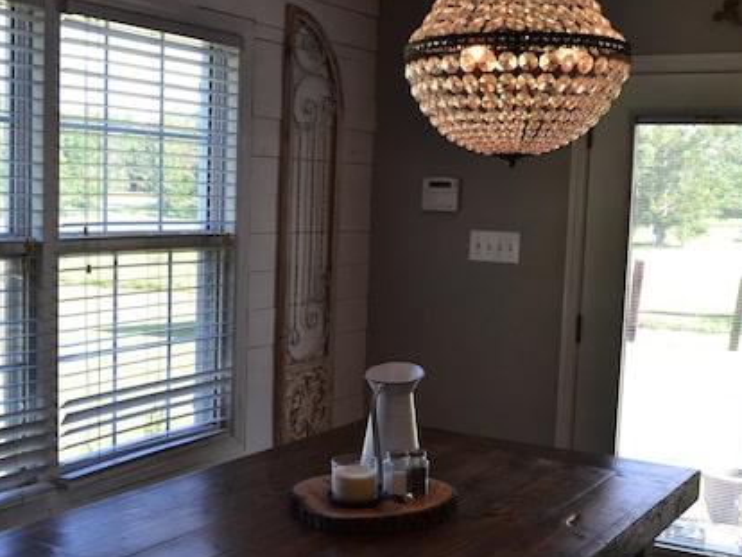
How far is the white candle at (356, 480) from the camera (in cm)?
249.3
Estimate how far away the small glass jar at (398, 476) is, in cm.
253.3
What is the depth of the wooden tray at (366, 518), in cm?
246.3
